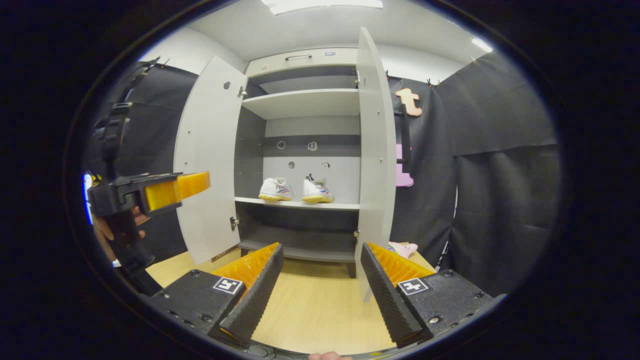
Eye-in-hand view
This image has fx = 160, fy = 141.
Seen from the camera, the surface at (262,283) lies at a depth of 8 cm.
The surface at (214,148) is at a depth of 43 cm.
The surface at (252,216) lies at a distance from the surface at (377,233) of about 60 cm.
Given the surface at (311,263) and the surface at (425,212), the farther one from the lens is the surface at (425,212).
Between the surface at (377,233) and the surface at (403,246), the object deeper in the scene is the surface at (403,246).
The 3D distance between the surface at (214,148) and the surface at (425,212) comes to 124 cm.
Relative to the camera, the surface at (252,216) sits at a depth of 68 cm.
